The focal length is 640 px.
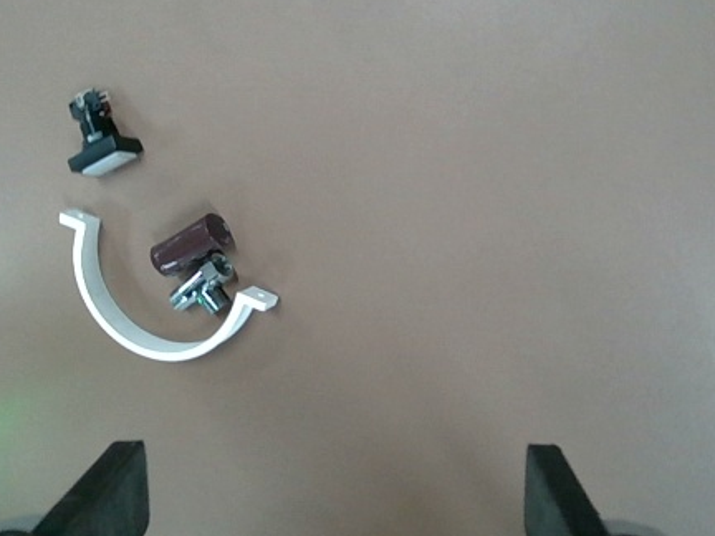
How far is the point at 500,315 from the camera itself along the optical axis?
0.481 meters

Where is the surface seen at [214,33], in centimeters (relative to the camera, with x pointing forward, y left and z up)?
(49.0, 11.1, 18.1)

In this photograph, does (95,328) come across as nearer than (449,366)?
No

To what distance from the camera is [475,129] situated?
0.454 metres

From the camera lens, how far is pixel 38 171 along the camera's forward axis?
1.848ft

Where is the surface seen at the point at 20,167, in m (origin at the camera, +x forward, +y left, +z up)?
(0.567, 0.297, 0.089)

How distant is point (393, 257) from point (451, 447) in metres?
0.161

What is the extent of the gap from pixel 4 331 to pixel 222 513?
0.268 metres

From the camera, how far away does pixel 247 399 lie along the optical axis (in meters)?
0.559

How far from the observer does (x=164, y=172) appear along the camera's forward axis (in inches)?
20.86

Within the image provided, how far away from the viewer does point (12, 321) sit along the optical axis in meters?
0.610

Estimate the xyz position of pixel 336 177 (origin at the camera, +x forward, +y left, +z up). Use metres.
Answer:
(0.491, 0.016, 0.069)

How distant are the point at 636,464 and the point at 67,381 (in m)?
0.498

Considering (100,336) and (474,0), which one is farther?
(100,336)

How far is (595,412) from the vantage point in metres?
0.478

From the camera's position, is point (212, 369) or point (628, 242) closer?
point (628, 242)

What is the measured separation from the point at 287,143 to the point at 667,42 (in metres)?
0.278

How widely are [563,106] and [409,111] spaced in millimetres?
108

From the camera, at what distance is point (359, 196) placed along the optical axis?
48.9 cm

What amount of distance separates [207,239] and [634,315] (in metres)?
0.325

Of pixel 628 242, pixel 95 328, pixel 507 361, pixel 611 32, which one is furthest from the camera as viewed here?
pixel 95 328

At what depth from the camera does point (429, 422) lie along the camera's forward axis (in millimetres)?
517

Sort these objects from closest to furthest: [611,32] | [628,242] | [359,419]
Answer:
[611,32]
[628,242]
[359,419]
